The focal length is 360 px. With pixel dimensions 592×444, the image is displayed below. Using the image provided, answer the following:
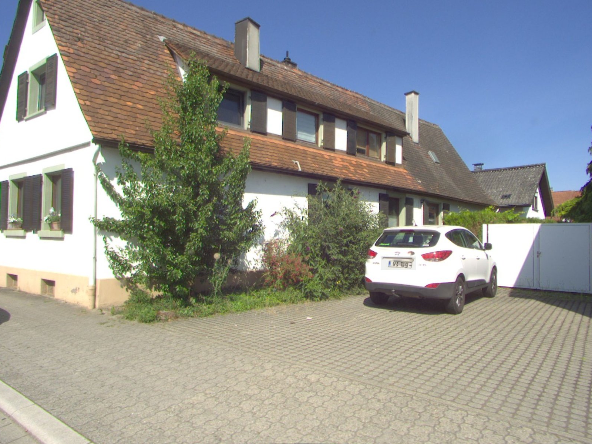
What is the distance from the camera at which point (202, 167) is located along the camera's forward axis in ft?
21.4

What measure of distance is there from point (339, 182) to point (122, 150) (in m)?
5.09

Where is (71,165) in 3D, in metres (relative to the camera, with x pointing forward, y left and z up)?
(7.95, 4.82, 1.18)

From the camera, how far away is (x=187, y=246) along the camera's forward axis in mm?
6242

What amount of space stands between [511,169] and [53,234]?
2649 cm

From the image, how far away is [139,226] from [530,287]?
403 inches

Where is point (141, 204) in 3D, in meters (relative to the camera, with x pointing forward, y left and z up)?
(6.73, 2.83, 0.32)

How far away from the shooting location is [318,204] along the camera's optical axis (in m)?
9.64

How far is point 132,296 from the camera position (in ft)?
23.7

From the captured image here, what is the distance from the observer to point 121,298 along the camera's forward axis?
23.8 feet

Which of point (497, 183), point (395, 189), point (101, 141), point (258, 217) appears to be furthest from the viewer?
point (497, 183)

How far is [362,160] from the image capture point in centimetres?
1299

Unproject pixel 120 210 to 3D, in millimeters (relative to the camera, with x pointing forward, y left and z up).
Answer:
(7737, 3707, 225)

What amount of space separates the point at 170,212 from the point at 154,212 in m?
0.40

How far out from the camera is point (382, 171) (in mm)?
13268

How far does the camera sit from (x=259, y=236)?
24.7 feet

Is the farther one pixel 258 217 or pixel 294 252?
pixel 294 252

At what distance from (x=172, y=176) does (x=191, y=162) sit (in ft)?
2.01

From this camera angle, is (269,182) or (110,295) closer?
(110,295)

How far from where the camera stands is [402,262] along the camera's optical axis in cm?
682

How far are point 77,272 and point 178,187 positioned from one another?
2.79 m

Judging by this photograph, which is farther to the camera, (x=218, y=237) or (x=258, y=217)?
(x=258, y=217)

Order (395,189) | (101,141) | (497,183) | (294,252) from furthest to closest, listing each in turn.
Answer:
(497,183), (395,189), (294,252), (101,141)
